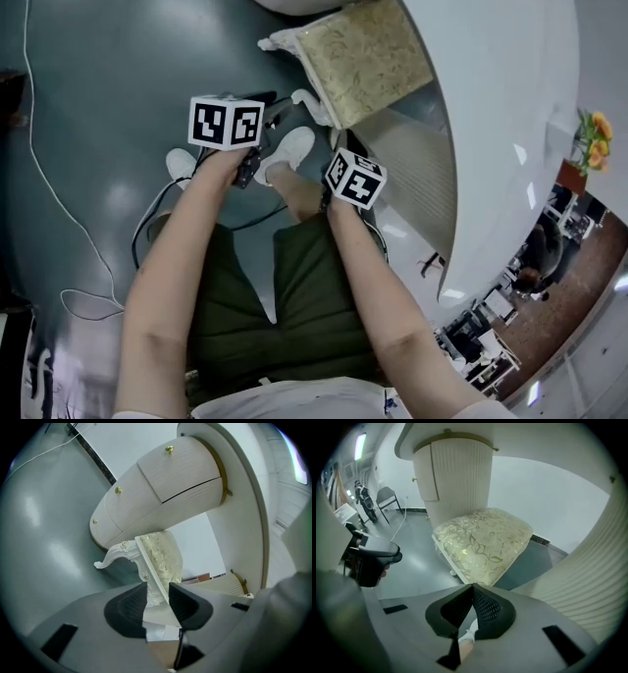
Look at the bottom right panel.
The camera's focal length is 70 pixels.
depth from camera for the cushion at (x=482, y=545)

0.188 m

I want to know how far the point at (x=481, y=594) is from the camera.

0.081 m

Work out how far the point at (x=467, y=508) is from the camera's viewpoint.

0.314 m

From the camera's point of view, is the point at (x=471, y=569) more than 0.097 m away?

yes

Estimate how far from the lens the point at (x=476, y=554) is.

0.172 m

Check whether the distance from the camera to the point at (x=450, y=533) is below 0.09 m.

no

